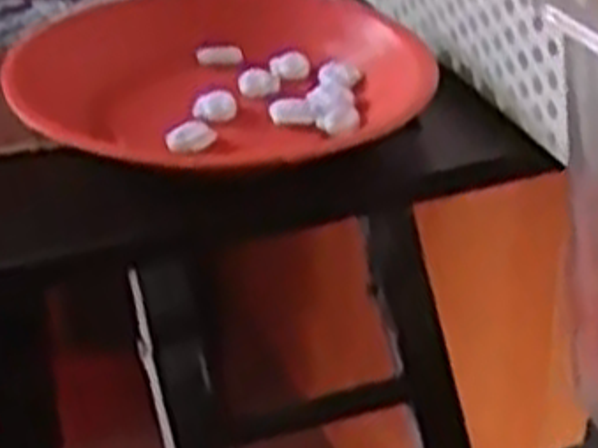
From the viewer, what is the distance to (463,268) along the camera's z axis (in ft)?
2.937

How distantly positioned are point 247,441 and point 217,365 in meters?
0.050

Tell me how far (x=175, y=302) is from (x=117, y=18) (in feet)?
0.504

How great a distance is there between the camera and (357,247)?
0.709m

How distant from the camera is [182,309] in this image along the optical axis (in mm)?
736

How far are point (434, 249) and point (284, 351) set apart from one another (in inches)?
6.35

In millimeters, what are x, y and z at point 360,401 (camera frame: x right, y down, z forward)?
(35, 100, 775)

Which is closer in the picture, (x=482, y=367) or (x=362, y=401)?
(x=362, y=401)

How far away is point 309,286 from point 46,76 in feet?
0.575

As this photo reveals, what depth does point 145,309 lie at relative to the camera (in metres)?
0.730

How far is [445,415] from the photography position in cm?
78.7

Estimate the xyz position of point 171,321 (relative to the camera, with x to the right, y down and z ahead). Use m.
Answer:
(-0.069, 0.053, 0.740)

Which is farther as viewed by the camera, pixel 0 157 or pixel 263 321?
pixel 263 321

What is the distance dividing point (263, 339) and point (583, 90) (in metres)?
0.242

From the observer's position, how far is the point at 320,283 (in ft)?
2.361

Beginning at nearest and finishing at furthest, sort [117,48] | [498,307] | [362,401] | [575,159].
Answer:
[575,159] → [117,48] → [362,401] → [498,307]

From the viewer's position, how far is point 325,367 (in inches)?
30.02

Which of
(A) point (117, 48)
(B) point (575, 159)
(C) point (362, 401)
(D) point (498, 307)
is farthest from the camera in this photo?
(D) point (498, 307)

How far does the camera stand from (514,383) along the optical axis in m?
0.940

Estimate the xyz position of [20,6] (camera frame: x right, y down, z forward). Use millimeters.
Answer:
(-164, -128, 796)

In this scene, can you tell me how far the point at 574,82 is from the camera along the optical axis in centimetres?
59.5

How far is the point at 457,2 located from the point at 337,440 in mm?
263

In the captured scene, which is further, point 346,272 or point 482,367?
point 482,367
